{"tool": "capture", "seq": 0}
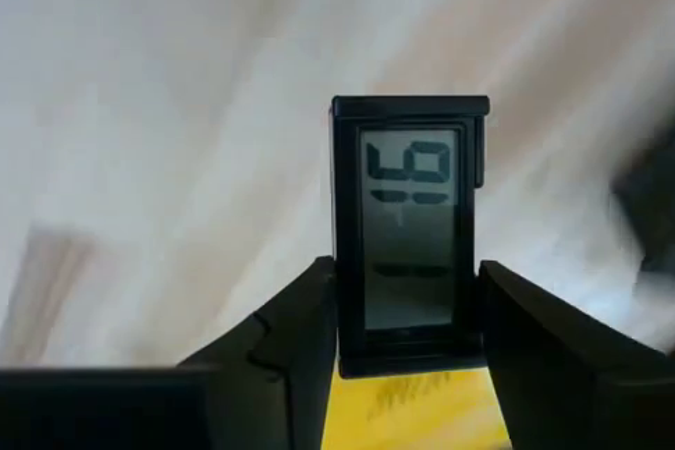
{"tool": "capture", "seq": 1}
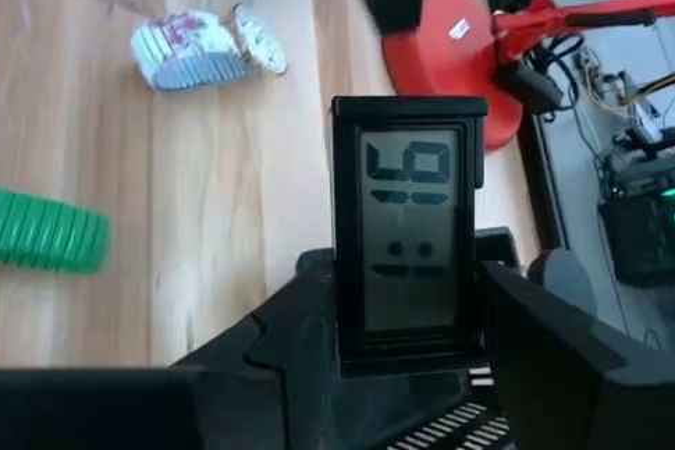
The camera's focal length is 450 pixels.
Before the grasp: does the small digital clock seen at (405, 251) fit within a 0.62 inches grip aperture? No.
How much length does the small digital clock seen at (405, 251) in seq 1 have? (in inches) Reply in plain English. close to 2.4 inches
